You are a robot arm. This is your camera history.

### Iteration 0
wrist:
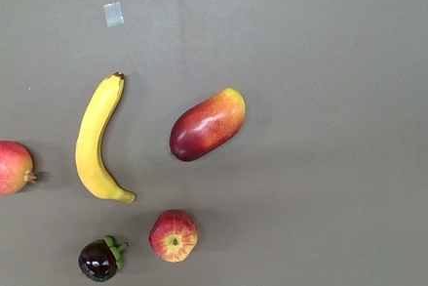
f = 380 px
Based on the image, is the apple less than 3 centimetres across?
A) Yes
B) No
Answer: B)
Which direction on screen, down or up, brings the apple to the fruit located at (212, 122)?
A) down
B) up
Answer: B)
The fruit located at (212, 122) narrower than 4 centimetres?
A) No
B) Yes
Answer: A)

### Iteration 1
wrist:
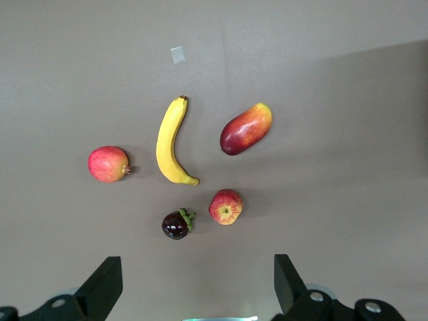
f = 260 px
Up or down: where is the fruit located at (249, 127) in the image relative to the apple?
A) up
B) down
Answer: A)
